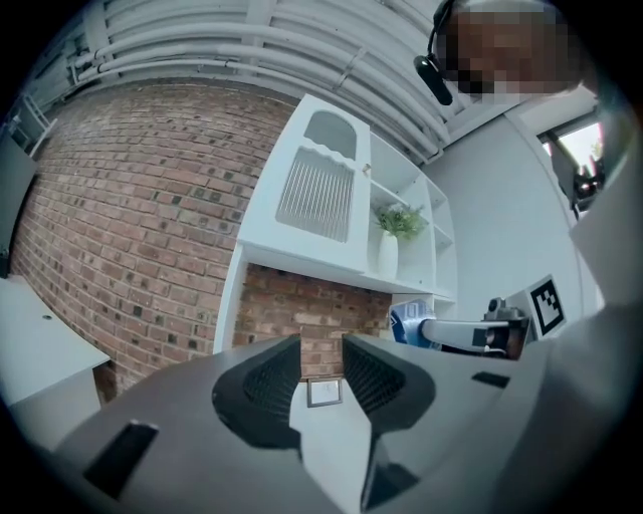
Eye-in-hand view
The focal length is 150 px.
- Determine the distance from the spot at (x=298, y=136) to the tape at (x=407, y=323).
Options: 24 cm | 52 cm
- 52 cm
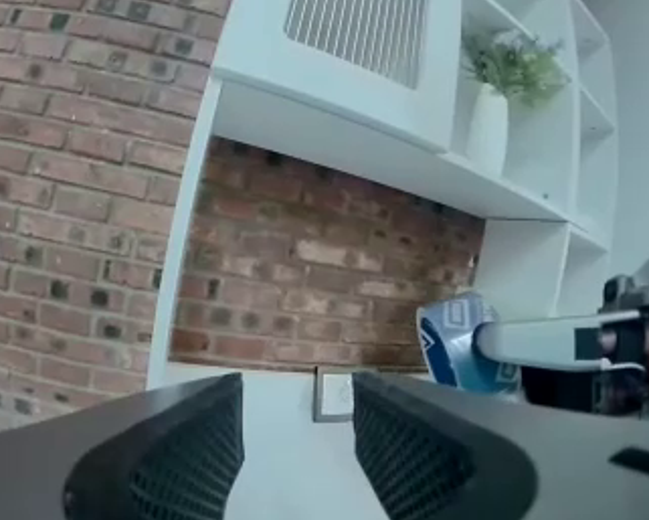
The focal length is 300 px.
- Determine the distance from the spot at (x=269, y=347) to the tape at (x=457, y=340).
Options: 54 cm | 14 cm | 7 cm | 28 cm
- 54 cm
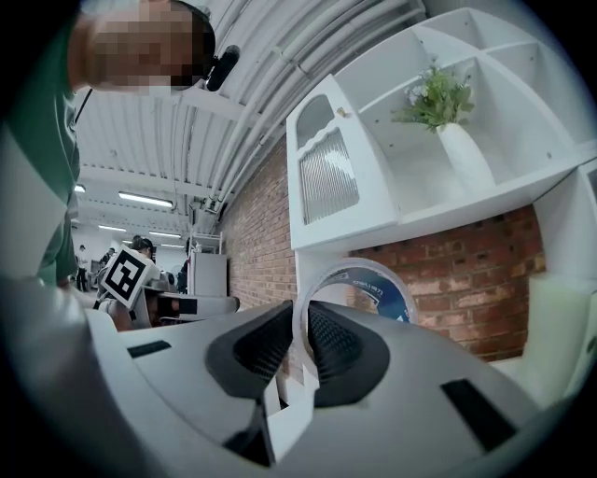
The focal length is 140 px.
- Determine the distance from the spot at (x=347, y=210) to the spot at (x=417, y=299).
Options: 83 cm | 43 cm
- 43 cm
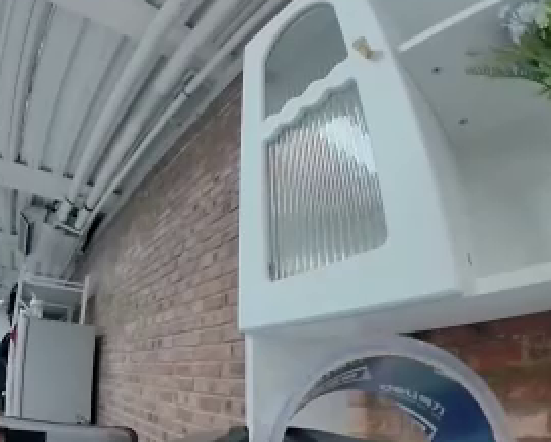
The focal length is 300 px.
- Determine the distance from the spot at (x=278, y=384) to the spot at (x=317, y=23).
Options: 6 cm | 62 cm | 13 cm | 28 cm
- 62 cm
